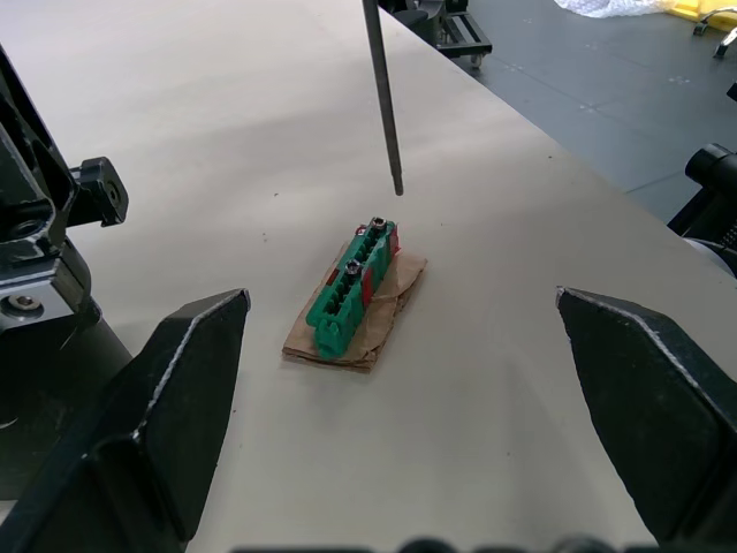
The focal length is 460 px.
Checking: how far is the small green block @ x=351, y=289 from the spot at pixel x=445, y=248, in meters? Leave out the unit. 0.048
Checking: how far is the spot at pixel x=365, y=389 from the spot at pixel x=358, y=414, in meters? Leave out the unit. 0.008
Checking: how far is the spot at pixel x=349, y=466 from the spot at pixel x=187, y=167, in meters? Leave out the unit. 0.166
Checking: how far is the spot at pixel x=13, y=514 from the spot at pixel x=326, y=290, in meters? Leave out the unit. 0.089
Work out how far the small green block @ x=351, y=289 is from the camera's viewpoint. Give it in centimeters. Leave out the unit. 13.0
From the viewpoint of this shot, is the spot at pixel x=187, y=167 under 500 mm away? Yes.
